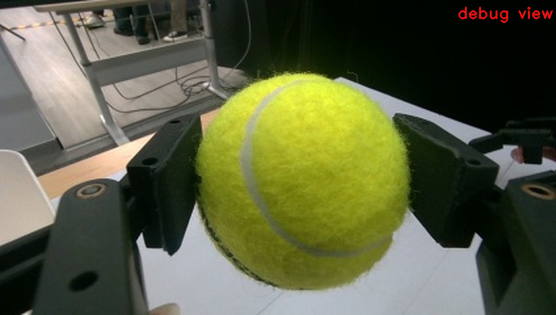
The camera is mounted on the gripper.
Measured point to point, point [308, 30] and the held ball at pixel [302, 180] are 164.5cm apart.
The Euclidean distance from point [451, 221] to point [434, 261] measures 27.8cm.
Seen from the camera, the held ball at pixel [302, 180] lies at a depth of 7.2cm.
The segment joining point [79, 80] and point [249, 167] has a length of 289.6cm.
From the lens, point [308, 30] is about 155.2cm away.
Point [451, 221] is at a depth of 8.0cm.
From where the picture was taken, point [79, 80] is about 236.7cm away.
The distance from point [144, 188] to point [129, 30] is 394.0cm.
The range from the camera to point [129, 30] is 330.6cm.
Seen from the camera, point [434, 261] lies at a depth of 30.9cm.
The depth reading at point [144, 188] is 7.5cm.
